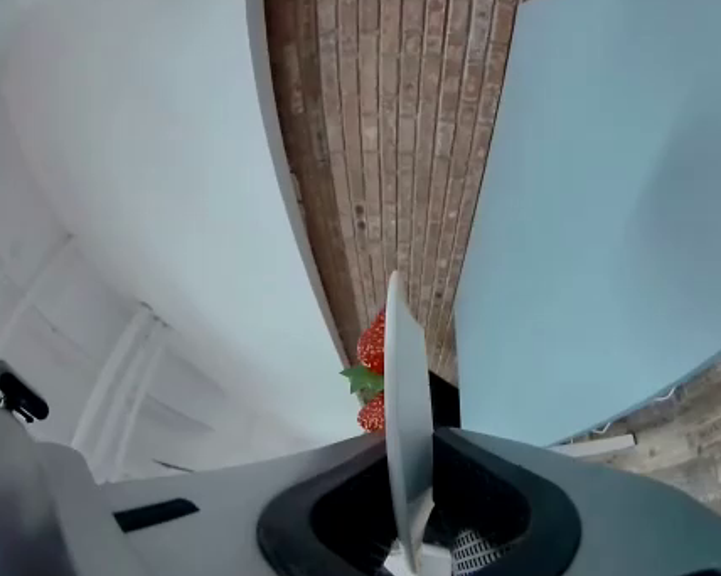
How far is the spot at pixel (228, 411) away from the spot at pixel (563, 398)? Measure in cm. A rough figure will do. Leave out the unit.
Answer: 337
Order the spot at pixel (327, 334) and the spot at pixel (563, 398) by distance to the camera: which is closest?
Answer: spot at pixel (563, 398)
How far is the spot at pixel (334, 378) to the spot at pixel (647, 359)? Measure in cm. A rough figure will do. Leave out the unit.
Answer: 187
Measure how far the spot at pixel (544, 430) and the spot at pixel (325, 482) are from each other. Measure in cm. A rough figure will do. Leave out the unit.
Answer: 37
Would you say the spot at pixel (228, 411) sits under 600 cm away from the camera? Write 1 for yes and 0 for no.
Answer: 1
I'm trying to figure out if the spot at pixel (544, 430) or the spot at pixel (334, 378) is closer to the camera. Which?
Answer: spot at pixel (544, 430)
